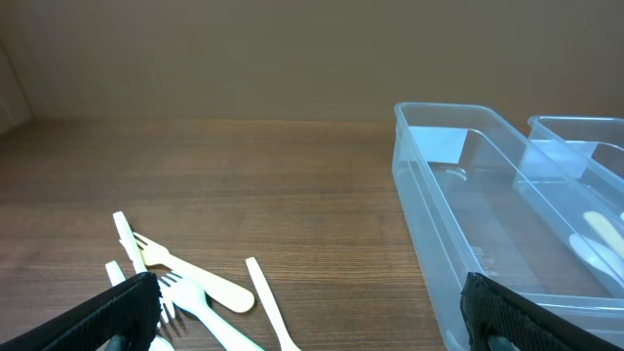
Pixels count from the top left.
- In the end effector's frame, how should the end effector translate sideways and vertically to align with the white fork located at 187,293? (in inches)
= left by 4.1; down by 5.3
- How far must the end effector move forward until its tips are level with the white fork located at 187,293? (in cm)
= 12.5
